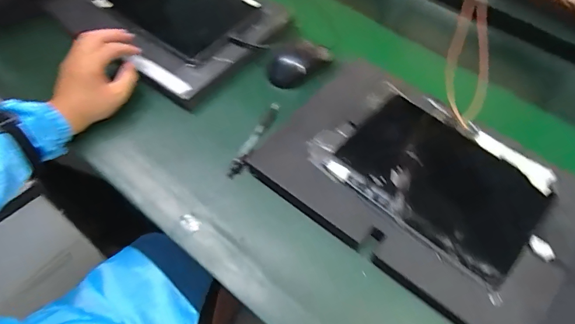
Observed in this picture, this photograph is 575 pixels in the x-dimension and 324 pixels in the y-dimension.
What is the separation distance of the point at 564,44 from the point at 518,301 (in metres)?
0.584

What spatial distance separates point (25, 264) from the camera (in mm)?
811

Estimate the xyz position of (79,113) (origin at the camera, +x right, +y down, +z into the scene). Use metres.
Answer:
(-0.284, -0.066, 0.552)

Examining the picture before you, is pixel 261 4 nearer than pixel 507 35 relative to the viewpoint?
Yes

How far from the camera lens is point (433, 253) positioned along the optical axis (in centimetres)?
43.8

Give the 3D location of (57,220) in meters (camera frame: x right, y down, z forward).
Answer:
(-0.475, 0.123, 0.831)

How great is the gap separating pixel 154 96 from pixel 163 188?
0.150 m

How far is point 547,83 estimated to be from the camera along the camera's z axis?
0.790 m

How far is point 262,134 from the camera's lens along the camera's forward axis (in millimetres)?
557

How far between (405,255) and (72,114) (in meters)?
0.477

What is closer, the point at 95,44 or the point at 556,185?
the point at 556,185

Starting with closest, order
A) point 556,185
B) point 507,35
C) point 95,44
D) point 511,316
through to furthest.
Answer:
point 511,316, point 556,185, point 95,44, point 507,35

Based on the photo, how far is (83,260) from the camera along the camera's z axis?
0.870 metres

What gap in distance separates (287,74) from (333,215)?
249 millimetres

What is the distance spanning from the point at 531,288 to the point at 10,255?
2.964 ft

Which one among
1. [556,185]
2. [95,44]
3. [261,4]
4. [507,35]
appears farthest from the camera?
[507,35]

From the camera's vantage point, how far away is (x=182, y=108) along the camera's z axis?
575 millimetres

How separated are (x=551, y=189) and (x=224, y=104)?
45.9 centimetres

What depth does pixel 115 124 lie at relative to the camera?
57.2cm

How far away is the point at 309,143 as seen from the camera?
52.0 centimetres

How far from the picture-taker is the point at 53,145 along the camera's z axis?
0.517m

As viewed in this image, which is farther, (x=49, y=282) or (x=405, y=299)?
(x=49, y=282)

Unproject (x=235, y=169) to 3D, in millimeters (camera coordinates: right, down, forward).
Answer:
(-69, 11, 528)
